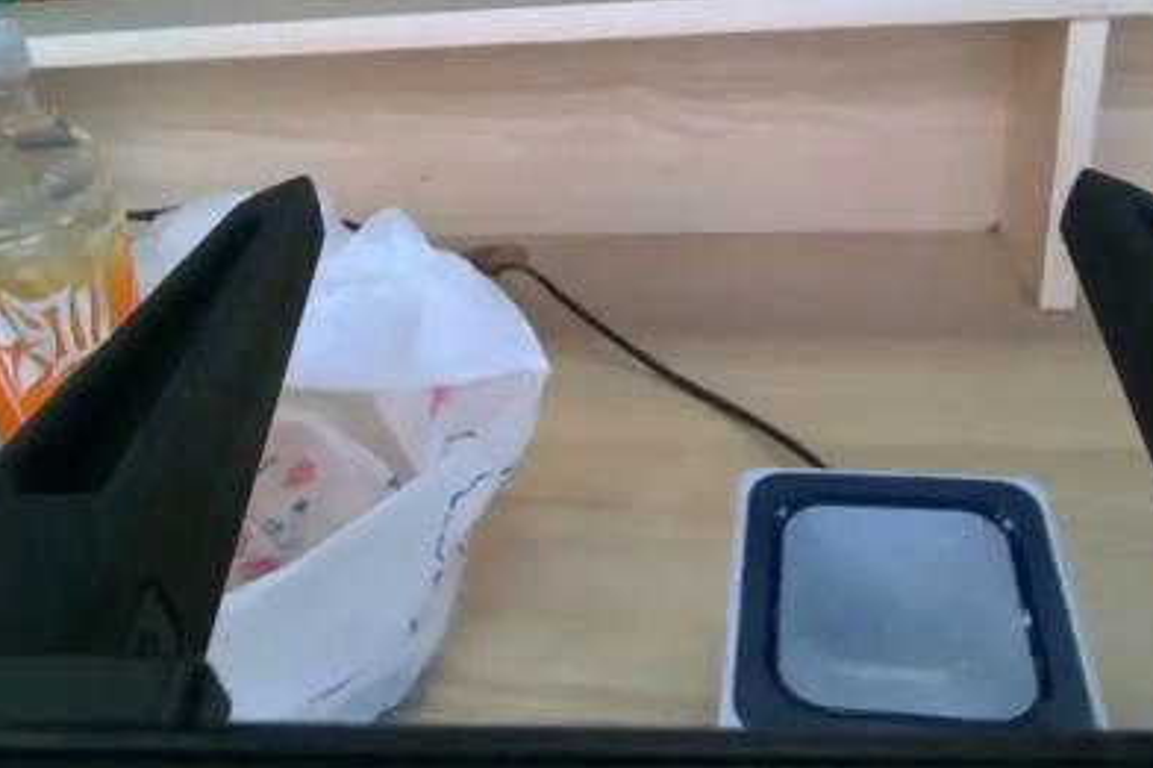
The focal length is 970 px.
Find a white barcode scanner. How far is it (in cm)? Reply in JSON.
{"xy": [913, 595], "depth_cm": 27.2}
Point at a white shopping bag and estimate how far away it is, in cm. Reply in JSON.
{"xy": [383, 407], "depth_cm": 40.0}
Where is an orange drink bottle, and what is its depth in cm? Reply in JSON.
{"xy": [1, 219], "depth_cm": 32.1}
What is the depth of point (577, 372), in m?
0.51
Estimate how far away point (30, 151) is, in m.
0.33
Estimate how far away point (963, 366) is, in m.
0.48
